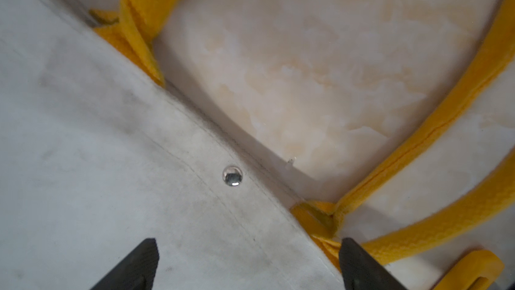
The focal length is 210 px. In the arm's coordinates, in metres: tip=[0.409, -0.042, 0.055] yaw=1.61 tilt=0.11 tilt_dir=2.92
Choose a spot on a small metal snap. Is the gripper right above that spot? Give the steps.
Small metal snap: pixel (232, 175)
Spot straight below the gripper: (247, 192)
Error right in the image ≈ -0.009 m
Error up in the image ≈ 0.015 m
Image right, in the arm's axes = (cos(yaw), sin(yaw)) = (cos(1.61), sin(1.61)) = (-0.039, 0.999)
Image up, in the arm's axes = (-sin(yaw), cos(yaw)) = (-0.999, -0.039)
Move = error right · image right + error up · image up = -0.009 · (-0.039, 0.999) + 0.015 · (-0.999, -0.039) = (-0.015, -0.010) m
Target = tip + move = (0.409, -0.042) + (-0.015, -0.010) = (0.394, -0.052) m
Length of the move = √((-0.015)² + (-0.010)²) = 0.018 m
Lined up (within 0.02 m)? 0.018 < 0.02, so yes
